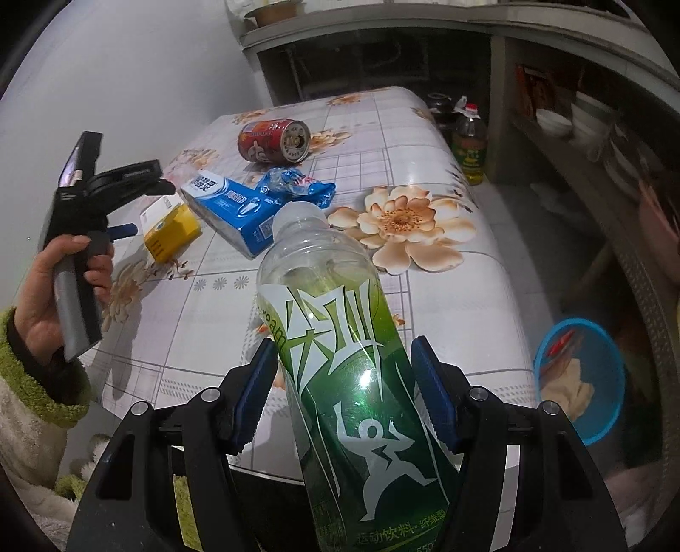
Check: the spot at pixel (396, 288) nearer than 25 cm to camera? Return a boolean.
true
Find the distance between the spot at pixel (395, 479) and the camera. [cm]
~6.6 cm
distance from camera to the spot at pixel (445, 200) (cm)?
~23.0 cm
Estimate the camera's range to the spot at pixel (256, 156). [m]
~0.318 m
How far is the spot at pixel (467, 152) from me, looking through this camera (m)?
~0.865 m
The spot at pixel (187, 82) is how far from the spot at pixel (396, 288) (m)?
~0.832 m
